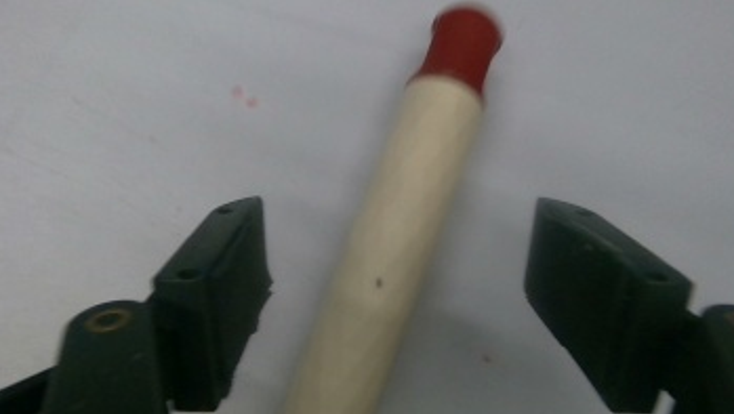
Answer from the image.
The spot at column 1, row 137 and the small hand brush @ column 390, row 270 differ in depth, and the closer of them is the small hand brush @ column 390, row 270.
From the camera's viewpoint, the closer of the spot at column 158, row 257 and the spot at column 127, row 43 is the spot at column 158, row 257.
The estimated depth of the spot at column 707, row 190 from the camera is 14 cm.
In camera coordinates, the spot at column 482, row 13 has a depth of 14 cm.
